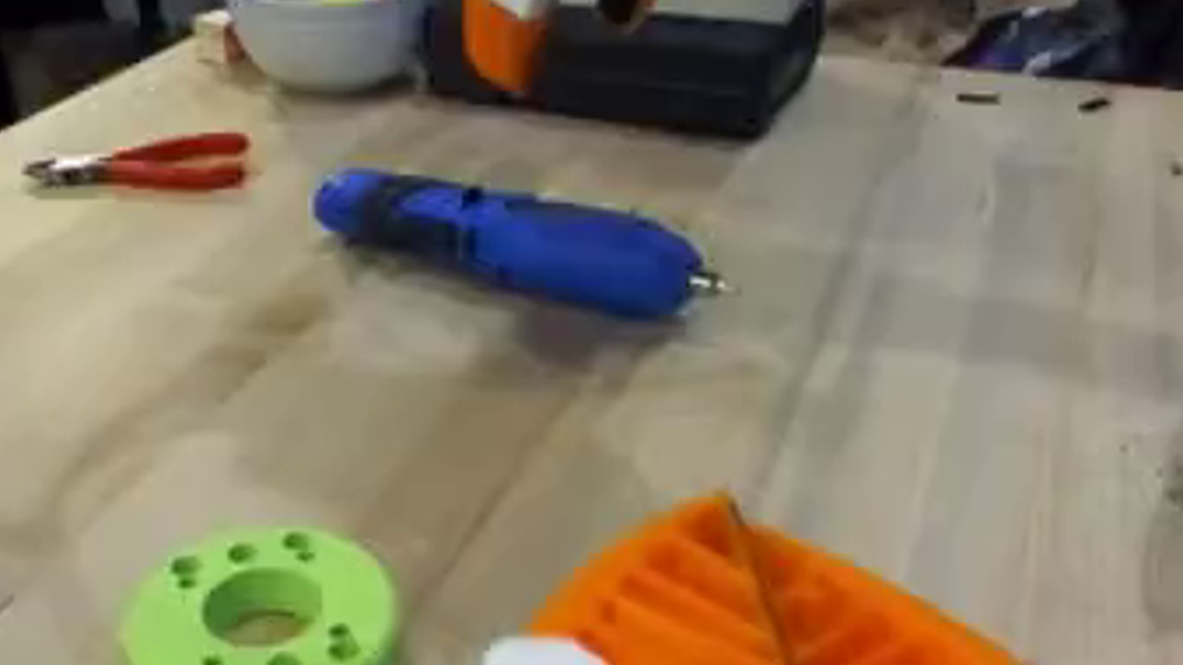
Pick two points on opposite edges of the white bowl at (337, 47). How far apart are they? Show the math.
Real size ~ 12.5 cm
Opposite edges: (232, 17), (421, 17)
Size in the image = 421 - 232 = 189 px
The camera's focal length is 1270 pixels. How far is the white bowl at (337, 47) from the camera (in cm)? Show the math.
Distance = focal length * real size / size in the image = 1270 * 12.5 / 189 = 84.0 cm
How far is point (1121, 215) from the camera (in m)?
0.68
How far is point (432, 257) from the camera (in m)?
0.66
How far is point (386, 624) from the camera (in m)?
0.40
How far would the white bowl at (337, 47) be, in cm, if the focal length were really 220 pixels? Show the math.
Distance = focal length * real size / size in the image = 220 * 12.5 / 189 = 14.6 cm
